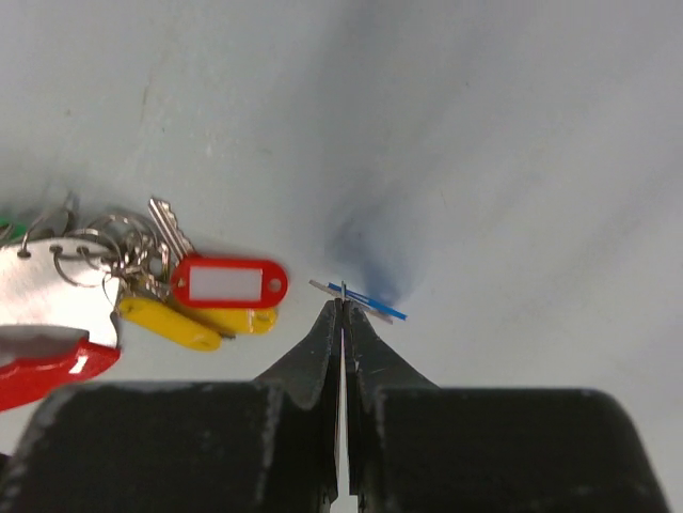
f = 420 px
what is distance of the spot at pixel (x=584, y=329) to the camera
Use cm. 21.8
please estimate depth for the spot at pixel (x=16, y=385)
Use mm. 190
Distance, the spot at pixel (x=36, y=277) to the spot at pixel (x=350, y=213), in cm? 12.6
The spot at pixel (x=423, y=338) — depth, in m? 0.212
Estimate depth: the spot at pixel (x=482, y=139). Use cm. 16.4
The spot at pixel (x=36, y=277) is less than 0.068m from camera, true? Nope.
